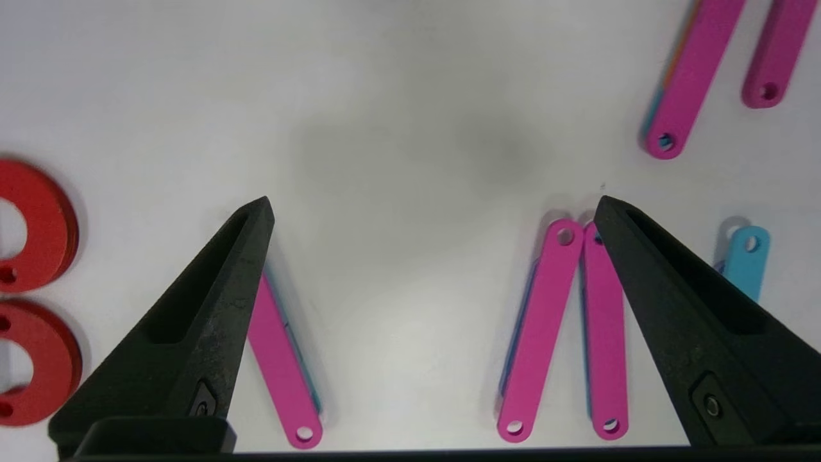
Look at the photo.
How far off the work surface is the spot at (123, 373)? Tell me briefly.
Its height is 15.7cm.

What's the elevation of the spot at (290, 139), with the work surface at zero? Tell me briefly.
Its height is 0.0cm.

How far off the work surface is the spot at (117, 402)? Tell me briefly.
Its height is 16.2cm.

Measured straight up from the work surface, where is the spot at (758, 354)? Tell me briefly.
It's 15.7cm up.

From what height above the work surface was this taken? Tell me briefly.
It's 22.2cm up.

